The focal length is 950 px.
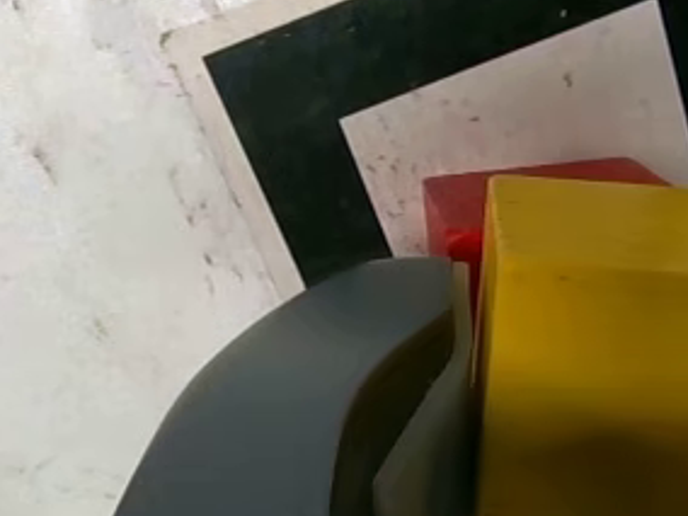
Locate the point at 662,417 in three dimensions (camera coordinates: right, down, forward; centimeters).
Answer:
(3.3, 1.7, 9.5)

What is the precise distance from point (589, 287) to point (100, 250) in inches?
4.53

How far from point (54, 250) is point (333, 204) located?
2.08 inches

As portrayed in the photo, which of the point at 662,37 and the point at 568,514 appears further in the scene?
the point at 662,37

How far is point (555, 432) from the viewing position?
9.7cm

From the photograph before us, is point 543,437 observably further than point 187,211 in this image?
No

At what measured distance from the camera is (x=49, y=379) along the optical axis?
192mm

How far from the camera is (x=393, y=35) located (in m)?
0.17

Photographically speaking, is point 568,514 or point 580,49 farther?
point 580,49

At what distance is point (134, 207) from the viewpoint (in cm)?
18.3

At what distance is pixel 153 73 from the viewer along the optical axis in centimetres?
17.6

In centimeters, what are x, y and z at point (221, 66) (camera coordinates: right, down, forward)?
(-2.1, -3.3, 17.6)

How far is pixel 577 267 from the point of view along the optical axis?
0.307 ft

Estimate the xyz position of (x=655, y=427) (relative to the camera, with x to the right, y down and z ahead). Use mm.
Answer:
(33, 18, 95)

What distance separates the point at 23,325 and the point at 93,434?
26mm

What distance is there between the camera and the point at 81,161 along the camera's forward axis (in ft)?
0.59

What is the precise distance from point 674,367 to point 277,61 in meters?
0.10

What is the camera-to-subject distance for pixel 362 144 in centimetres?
18.1

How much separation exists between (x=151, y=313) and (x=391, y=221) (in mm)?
50

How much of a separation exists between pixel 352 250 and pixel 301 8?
0.04 m

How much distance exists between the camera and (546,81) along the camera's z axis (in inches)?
7.00
